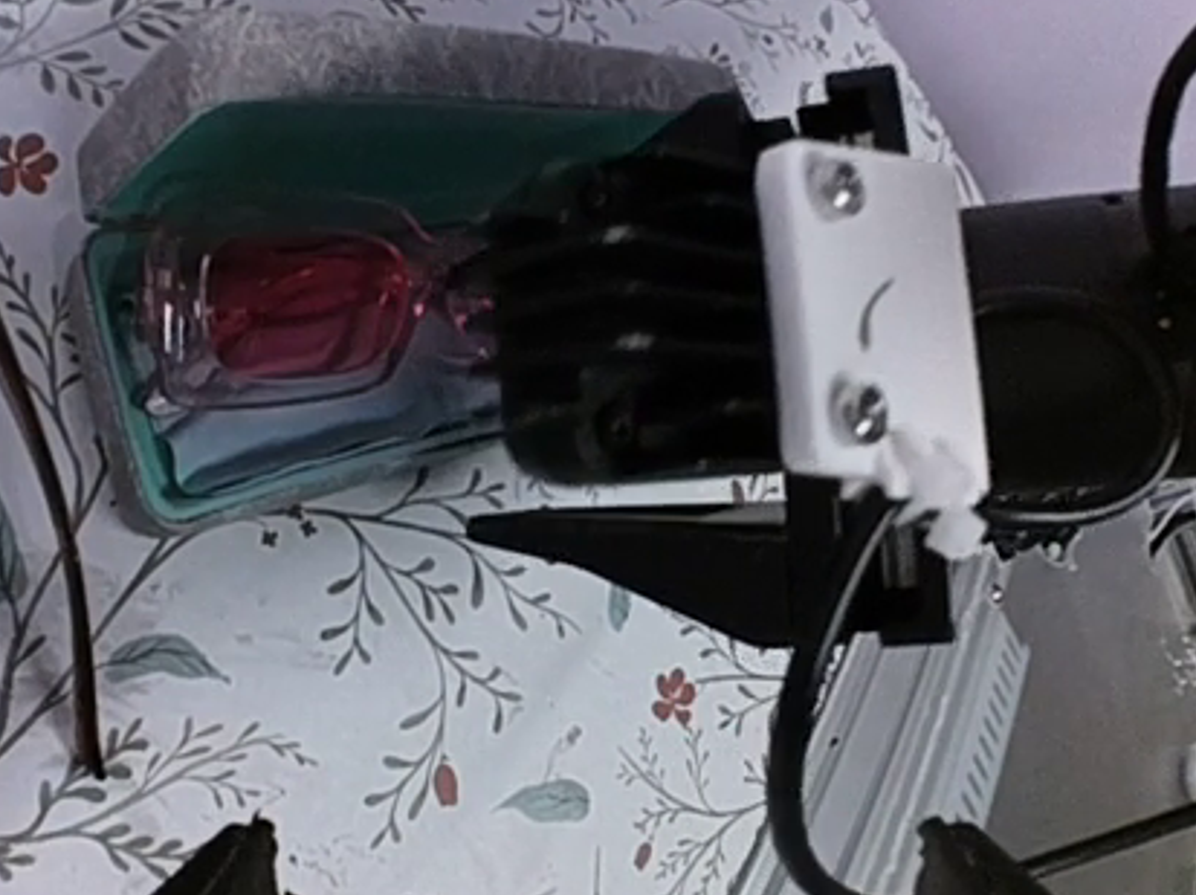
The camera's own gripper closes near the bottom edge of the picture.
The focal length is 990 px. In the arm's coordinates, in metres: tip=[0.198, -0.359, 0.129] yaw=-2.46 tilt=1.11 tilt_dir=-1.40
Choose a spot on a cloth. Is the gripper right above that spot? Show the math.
Cloth: pixel (499, 757)
Where the gripper would land: (175, 832)
Gap right in the image ≈ 0.083 m
Gap up in the image ≈ 0.024 m
Image right, in the arm's axes = (cos(yaw), sin(yaw)) = (cos(-2.46), sin(-2.46)) = (-0.777, -0.630)
Image up, in the arm's axes = (-sin(yaw), cos(yaw)) = (0.630, -0.777)
Move = gap right × image right + gap up × image up = 0.083 × (-0.777, -0.630) + 0.024 × (0.630, -0.777) = (-0.049, -0.071) m
Target = tip + move = (0.198, -0.359) + (-0.049, -0.071) = (0.149, -0.430) m
Distance to move = √((-0.049)² + (-0.071)²) = 0.086 m
Lined up (within 0.02 m)? 0.086 ≥ 0.02, so no
